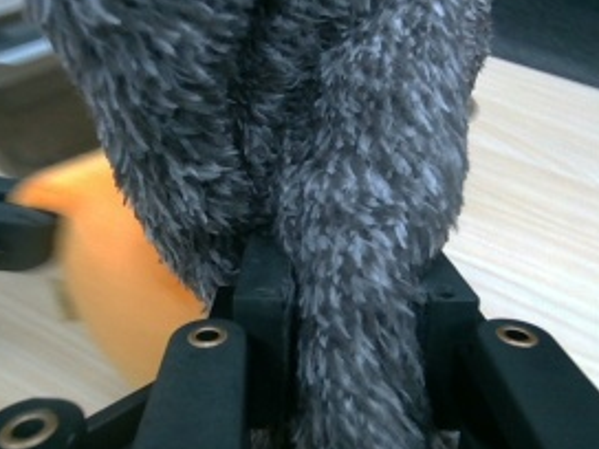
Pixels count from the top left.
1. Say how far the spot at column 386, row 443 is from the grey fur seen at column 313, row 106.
5.7 centimetres.
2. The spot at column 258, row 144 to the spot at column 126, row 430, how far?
5.2 centimetres.
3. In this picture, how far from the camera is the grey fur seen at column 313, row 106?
8.6 centimetres.
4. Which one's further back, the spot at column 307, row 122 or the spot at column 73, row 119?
The spot at column 73, row 119.
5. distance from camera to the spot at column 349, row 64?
8.1 centimetres.
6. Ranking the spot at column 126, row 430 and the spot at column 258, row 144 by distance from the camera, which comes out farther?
The spot at column 258, row 144.
